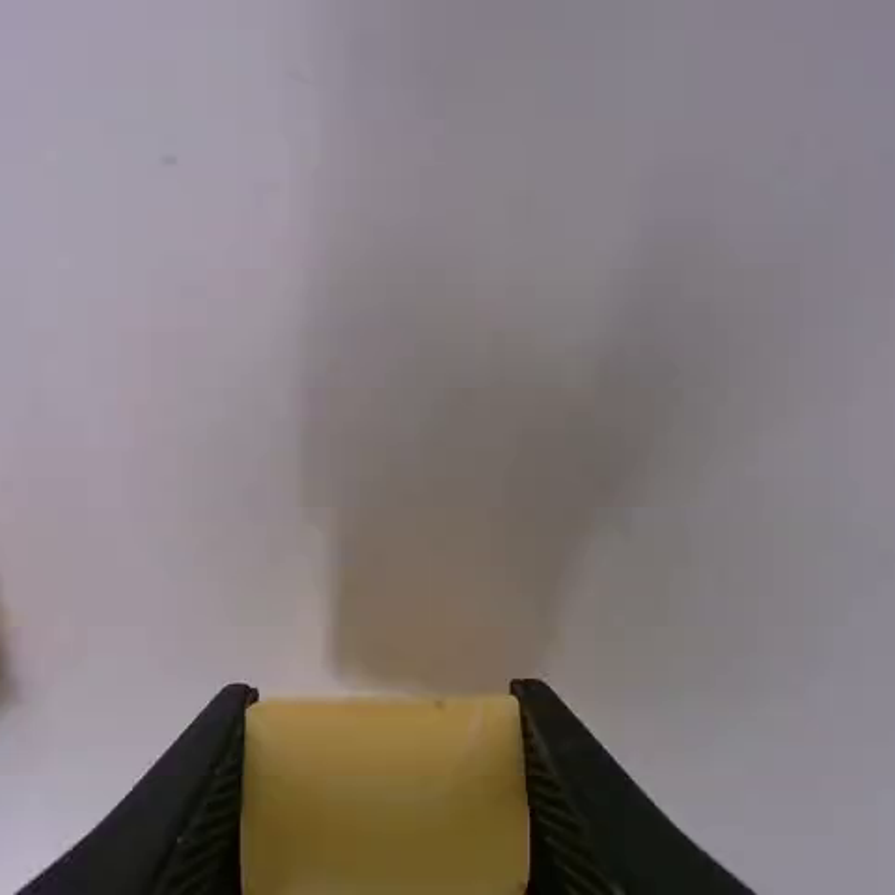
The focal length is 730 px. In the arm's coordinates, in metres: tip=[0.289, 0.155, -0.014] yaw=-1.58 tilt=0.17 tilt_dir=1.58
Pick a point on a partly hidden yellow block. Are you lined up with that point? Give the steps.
Partly hidden yellow block: pixel (383, 802)
Where the gripper would land: (393, 724)
Gap right in the image ≈ 0.002 m
Gap up in the image ≈ 0.004 m
Image right, in the arm's axes = (cos(yaw), sin(yaw)) = (cos(-1.58), sin(-1.58)) = (-0.009, -1.000)
Image up, in the arm's axes = (-sin(yaw), cos(yaw)) = (1.000, -0.009)
Move = gap right · image right + gap up · image up = 0.002 · (-0.009, -1.000) + 0.004 · (1.000, -0.009) = (0.004, -0.002) m
Goal = tip + move = (0.289, 0.155) + (0.004, -0.002) = (0.293, 0.153) m
Length of the move = √(0.004² + (-0.002)²) = 0.004 m
Lined up (within 0.02 m)? 0.004 < 0.02, so yes
